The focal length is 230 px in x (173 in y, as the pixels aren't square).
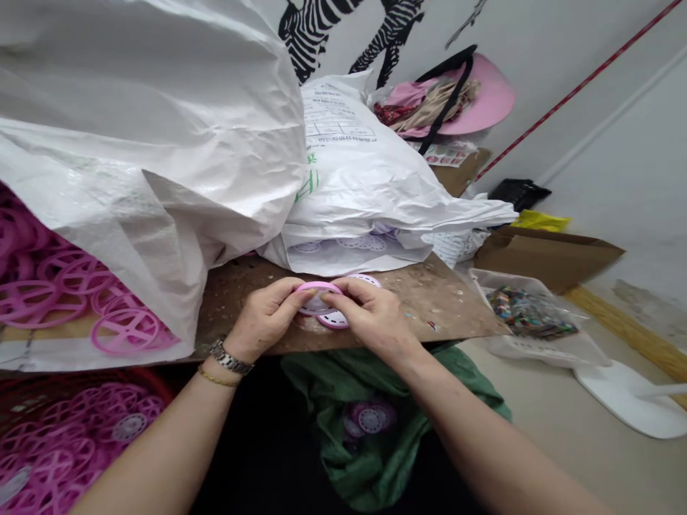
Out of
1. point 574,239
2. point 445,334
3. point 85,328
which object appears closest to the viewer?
point 85,328

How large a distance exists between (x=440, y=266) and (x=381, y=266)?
0.14 m

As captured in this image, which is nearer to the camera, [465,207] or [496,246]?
[465,207]

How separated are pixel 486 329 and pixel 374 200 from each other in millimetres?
318

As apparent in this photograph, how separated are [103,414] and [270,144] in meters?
0.89

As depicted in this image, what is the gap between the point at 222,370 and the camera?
208mm

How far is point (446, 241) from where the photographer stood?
1167mm

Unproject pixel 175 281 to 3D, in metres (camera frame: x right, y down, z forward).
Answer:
(-0.146, 0.028, 0.175)

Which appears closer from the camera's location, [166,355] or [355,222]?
[166,355]

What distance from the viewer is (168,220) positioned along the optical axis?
14.9 centimetres

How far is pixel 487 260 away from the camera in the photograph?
1598mm

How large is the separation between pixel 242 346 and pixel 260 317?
4.5 cm

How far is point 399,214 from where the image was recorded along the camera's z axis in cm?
41.1

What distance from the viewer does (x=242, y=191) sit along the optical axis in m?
0.23

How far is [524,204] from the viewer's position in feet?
6.36

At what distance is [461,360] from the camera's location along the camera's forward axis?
0.67 meters

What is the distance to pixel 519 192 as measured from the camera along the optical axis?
1.90 metres

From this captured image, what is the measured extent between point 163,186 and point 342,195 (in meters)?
0.30

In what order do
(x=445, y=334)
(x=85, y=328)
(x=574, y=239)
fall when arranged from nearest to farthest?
1. (x=85, y=328)
2. (x=445, y=334)
3. (x=574, y=239)

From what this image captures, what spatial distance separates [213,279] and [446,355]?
0.69 metres

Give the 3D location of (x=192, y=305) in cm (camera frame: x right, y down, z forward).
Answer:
(-15.9, 6.7, 21.4)

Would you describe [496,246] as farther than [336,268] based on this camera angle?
Yes

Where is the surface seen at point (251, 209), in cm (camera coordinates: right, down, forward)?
(-9.5, -6.6, 21.8)
